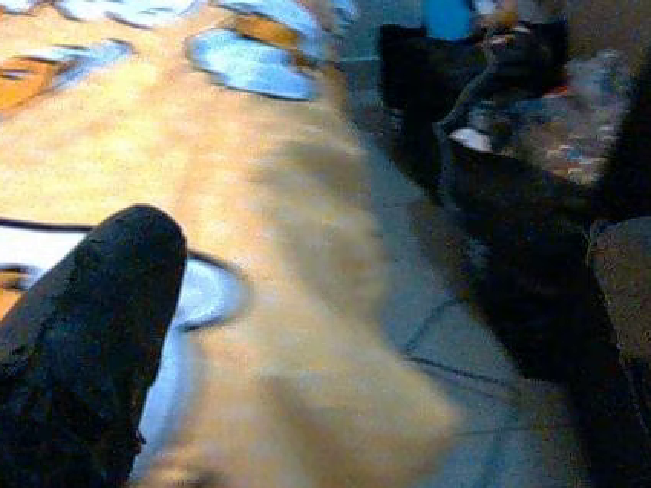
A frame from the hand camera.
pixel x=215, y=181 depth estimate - 15.2 inches
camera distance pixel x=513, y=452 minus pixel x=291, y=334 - 19.8 inches
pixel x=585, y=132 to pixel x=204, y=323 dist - 27.6 inches
